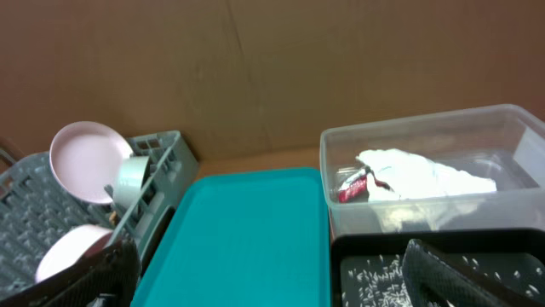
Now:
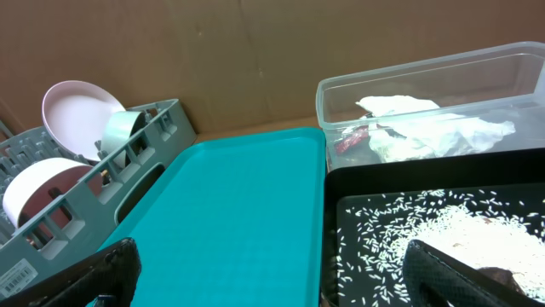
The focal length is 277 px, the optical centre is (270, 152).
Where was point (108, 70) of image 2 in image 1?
[106, 103]
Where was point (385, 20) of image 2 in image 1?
[383, 66]
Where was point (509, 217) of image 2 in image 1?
hidden
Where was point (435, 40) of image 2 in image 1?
[430, 84]
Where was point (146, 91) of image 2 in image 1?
[147, 123]
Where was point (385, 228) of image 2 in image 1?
[383, 296]
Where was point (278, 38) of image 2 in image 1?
[279, 79]
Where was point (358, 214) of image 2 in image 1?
[359, 277]
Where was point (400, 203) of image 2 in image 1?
[395, 267]
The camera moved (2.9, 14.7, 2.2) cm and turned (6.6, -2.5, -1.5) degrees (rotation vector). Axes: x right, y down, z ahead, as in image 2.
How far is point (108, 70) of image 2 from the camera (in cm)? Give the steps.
In image 1: (106, 103)
Lens distortion: small
Corrected for the turn = (106, 103) rotated by (-6.6, 2.5, 1.5) degrees = (125, 132)
Shift in y = 132 - 70 = 62 px
Pixels from centre = 132 - 152 = -20 px
Depth = (focal length * move down - pixels from centre * move ahead) / shift = (277 * 14.7 - (-20) * 2.2) / 62 = (4071.9 - (-44)) / 62 = 4115.9 / 62 = 66.4 cm
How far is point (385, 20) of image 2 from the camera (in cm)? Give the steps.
In image 1: (383, 66)
Lens distortion: small
Corrected for the turn = (383, 66) rotated by (-6.6, 2.5, 1.5) degrees = (396, 102)
Shift in y = 102 - 20 = 82 px
Pixels from centre = 102 - 152 = -50 px
Depth = (focal length * move down - pixels from centre * move ahead) / shift = (277 * 14.7 - (-50) * 2.2) / 82 = (4071.9 - (-110)) / 82 = 4181.9 / 82 = 51.0 cm
